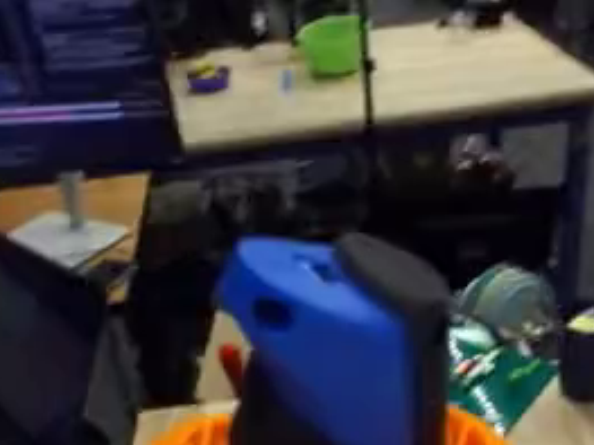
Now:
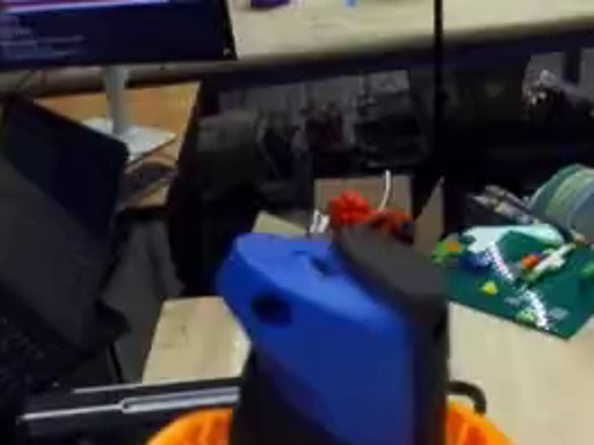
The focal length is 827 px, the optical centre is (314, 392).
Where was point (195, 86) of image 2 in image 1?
[146, 177]
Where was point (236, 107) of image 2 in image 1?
[181, 178]
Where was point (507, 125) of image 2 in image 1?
[435, 200]
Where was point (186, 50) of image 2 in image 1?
[139, 161]
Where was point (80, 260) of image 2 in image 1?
[64, 387]
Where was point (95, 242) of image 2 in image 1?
[80, 372]
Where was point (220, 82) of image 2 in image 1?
[166, 167]
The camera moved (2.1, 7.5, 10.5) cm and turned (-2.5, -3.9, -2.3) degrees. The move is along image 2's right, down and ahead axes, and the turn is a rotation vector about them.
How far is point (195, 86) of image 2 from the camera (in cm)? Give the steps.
Same point in image 1: (146, 177)
Lens distortion: small
Without the rotation = (146, 177) rotated by (2.5, 3.9, 2.3) degrees = (212, 135)
Parallax in y = 135 - 86 = 49 px
Pixels from centre = 135 - 392 = -257 px
Depth = (focal length * move down - pixels from centre * move ahead) / parallax = (827 * 7.5 - (-257) * 10.5) / 49 = (6202.5 - (-2698.5)) / 49 = 8901 / 49 = 181.7 cm
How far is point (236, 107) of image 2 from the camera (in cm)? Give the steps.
Same point in image 1: (181, 178)
Lens distortion: small
Without the rotation = (181, 178) rotated by (2.5, 3.9, 2.3) degrees = (246, 137)
Parallax in y = 137 - 107 = 30 px
Pixels from centre = 137 - 392 = -255 px
Depth = (focal length * move down - pixels from centre * move ahead) / parallax = (827 * 7.5 - (-255) * 10.5) / 30 = (6202.5 - (-2677.5)) / 30 = 8880 / 30 = 296.0 cm
